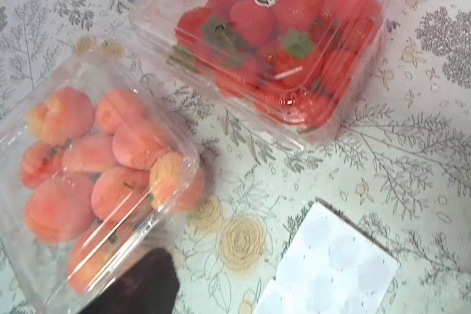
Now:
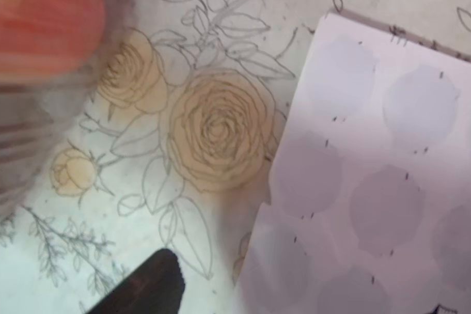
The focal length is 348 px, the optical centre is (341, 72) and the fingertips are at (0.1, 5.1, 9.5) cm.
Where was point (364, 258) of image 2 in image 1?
[306, 313]
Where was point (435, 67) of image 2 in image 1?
[329, 218]
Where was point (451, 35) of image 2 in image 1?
[337, 202]
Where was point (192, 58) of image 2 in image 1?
[235, 207]
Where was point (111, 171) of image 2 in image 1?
[191, 259]
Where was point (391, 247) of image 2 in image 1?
[319, 310]
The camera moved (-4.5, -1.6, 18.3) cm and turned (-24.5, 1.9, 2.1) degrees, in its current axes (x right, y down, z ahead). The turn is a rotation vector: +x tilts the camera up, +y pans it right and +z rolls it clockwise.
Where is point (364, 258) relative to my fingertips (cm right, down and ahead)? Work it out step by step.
Same point in image 1: (306, 313)
Lens distortion: small, but non-square pixels can throw off triangulation
Depth ≈ 10.6 cm
Right of the camera ≈ 0.7 cm
Down from the camera ≈ 5.3 cm
From the fingertips = (right, down, depth) - fingertips = (0.7, 5.3, 10.6) - (0.1, 5.1, 9.5) = (0.6, 0.2, 1.1) cm
Between the fingers? maybe
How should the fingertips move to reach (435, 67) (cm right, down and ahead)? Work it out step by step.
Same point in image 1: (329, 218)
Lens distortion: small
Without the rotation = (329, 218) rotated by (24.5, -1.9, -2.1) degrees = (321, 62)
Disparity in x = 321 - 435 = -114 px
Pixels from centre = 321 - 341 = -20 px
Depth = (focal length * move right - pixels from centre * move ahead) / disparity = (348 * (-4.5) - (-20) * 18.3) / (-114) = (-1566 - (-366)) / (-114) = -1200 / (-114) = 10.5 cm
Right of the camera = (x - centre x) * depth / focal length = (435 - 341) * 10.5 / 348 = 2.8 cm
Down from the camera = (y - centre y) * depth / focal length = (67 - 72) * 10.5 / 348 = -0.2 cm
From the fingertips = (right, down, depth) - fingertips = (2.8, -0.2, 10.5) - (0.1, 5.1, 9.5) = (2.7, -5.3, 1.0) cm
Between the fingers? no
